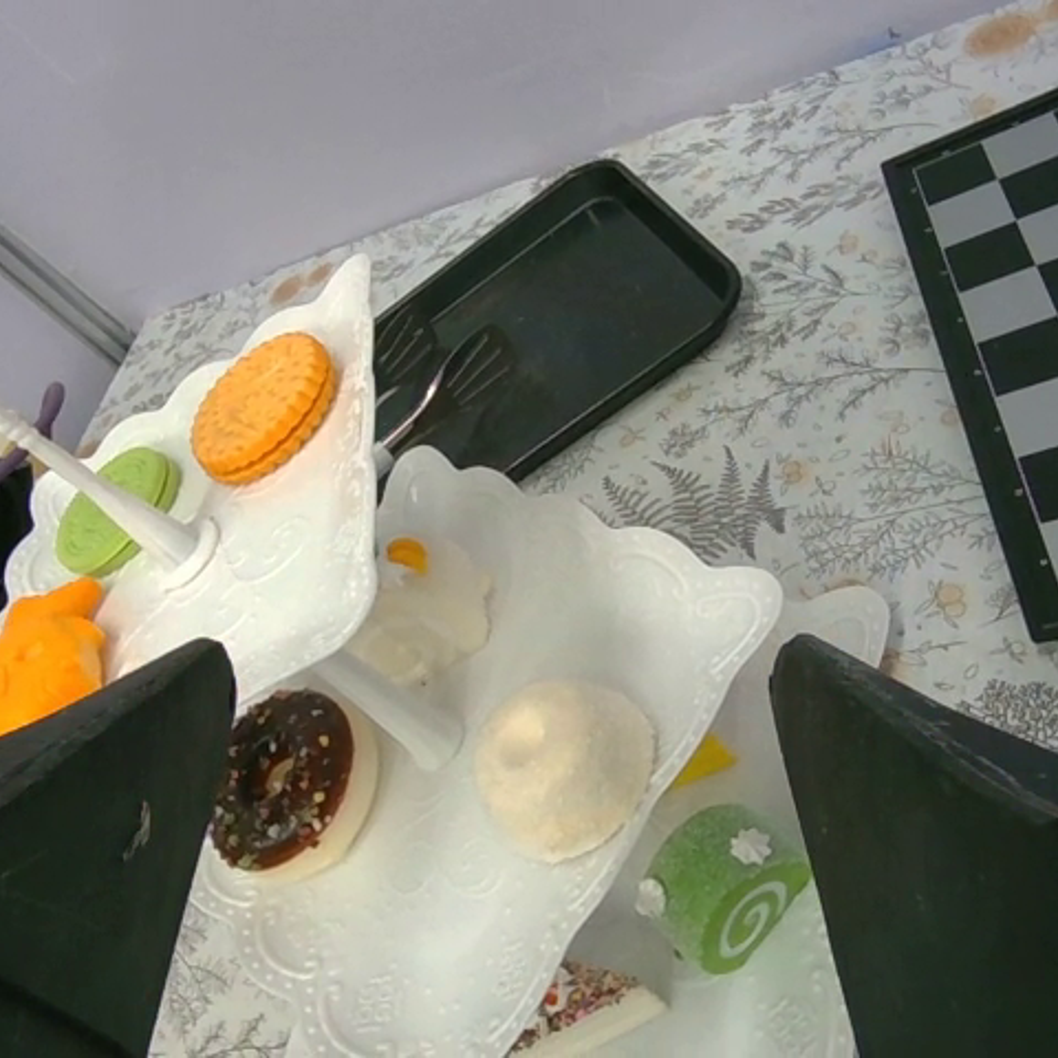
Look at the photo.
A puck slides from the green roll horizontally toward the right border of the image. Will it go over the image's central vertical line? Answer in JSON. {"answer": "no"}
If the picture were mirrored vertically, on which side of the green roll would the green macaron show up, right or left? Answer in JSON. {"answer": "left"}
